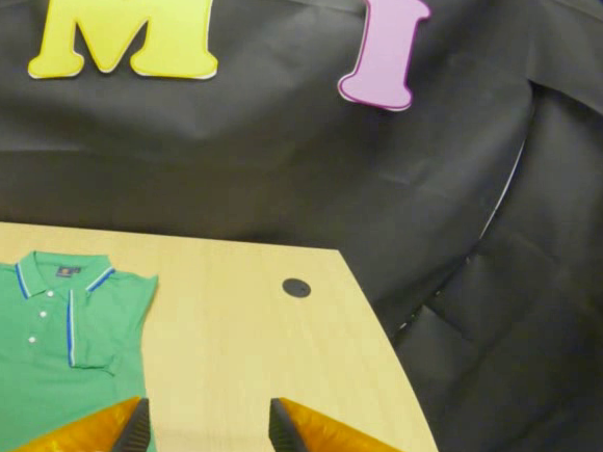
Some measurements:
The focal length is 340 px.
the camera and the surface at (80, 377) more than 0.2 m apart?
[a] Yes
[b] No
a
